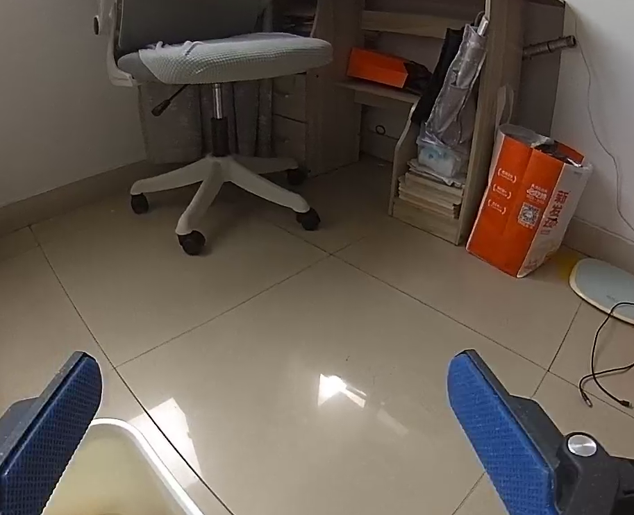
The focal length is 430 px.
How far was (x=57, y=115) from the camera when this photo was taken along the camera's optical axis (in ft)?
3.520

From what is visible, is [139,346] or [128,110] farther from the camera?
[128,110]

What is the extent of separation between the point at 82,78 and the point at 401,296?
43.27 inches

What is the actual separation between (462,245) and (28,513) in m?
1.150

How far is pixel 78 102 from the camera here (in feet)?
3.622

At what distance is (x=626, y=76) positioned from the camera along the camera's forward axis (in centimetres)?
81.3

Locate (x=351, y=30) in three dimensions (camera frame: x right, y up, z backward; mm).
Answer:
(132, 767, -1309)

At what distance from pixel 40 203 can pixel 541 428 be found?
1404 millimetres

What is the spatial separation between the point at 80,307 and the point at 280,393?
490 millimetres

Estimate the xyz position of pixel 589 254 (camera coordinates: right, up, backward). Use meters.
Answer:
(0.798, 0.000, -1.071)

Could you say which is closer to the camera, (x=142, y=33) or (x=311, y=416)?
(x=311, y=416)

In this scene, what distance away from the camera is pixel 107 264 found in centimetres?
97.5

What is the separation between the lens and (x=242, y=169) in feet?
3.797

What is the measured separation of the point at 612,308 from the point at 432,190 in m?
0.576

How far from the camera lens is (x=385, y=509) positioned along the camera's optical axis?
52.3 cm

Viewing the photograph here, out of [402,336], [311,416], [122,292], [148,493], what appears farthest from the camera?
[122,292]

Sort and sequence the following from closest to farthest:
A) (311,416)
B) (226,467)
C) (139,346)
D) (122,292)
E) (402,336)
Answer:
(226,467)
(311,416)
(139,346)
(402,336)
(122,292)

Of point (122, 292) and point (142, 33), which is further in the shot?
point (142, 33)

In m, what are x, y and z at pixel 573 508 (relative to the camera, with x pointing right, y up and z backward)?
(0.044, -0.042, -0.053)

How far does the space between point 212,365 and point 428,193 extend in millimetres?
725

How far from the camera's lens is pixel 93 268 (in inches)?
37.83

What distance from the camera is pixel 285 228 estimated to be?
1.158 m

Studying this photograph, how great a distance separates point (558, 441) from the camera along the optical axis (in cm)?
7.3
